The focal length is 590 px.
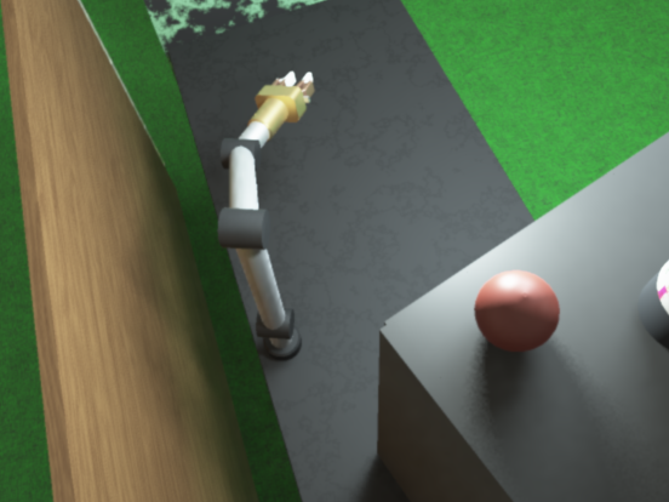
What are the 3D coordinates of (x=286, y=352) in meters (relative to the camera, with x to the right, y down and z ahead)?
(-0.094, 0.196, 1.142)

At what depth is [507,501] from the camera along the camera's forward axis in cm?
46.8

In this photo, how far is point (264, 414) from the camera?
173.4 cm

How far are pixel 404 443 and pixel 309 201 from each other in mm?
707

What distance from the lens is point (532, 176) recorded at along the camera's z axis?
81.51 inches

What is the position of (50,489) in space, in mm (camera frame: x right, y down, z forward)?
(-822, 689, 1663)

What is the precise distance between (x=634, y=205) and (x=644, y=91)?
6.296 feet

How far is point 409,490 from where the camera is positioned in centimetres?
96.9

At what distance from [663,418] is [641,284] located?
11.6 centimetres

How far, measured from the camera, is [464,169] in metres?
1.360

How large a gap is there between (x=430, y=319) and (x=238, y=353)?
1382mm

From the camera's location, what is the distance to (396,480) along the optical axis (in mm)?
1043

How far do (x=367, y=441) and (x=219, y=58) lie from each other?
41.56 inches

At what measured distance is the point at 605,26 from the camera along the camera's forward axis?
7.800 ft

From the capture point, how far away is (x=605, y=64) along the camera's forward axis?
2284 millimetres

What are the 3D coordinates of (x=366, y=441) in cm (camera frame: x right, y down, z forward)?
(5.8, 35.1, 108.8)

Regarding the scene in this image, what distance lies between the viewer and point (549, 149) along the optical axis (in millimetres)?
2118
